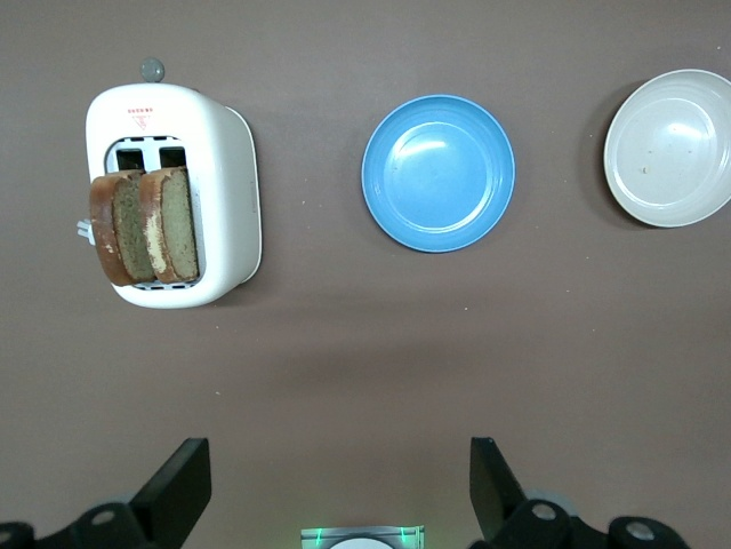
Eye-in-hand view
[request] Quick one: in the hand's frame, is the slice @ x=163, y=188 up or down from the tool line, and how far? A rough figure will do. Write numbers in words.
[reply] twelve centimetres up
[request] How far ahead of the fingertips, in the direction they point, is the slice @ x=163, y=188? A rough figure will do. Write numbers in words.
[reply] twenty-three centimetres
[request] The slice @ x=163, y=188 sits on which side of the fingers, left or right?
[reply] left
